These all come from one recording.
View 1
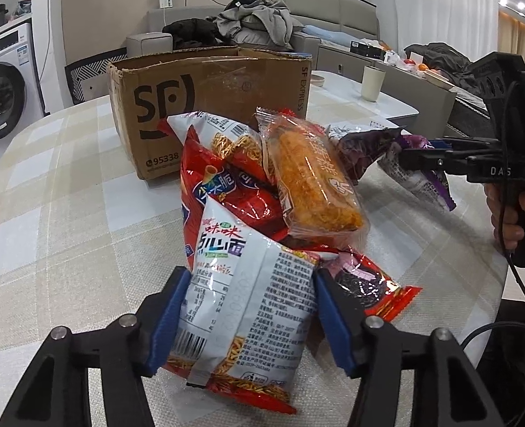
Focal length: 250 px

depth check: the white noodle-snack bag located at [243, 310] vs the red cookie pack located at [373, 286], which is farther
red cookie pack
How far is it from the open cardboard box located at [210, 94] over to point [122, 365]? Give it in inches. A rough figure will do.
10
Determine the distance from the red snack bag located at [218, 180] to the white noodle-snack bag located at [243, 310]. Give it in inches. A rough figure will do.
4
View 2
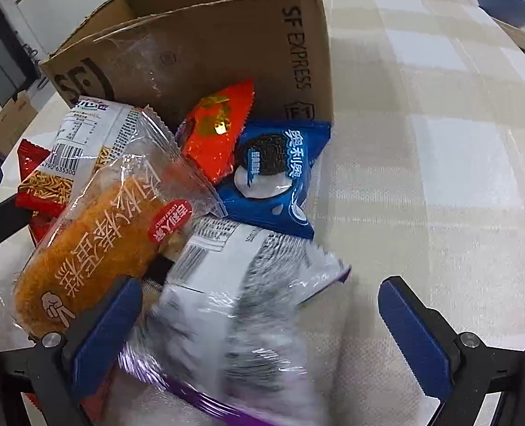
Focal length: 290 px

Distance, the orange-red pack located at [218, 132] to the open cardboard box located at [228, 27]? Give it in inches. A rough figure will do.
2
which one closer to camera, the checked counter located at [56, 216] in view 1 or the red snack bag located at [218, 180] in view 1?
red snack bag
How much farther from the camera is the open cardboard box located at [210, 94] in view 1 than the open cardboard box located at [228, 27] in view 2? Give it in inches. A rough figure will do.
4
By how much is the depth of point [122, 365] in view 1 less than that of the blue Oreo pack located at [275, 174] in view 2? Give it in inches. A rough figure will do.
4
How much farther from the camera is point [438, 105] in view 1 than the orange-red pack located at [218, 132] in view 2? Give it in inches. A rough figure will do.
38
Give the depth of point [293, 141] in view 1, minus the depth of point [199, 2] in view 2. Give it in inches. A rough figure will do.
-3
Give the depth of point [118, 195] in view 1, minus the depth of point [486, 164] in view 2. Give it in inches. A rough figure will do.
3
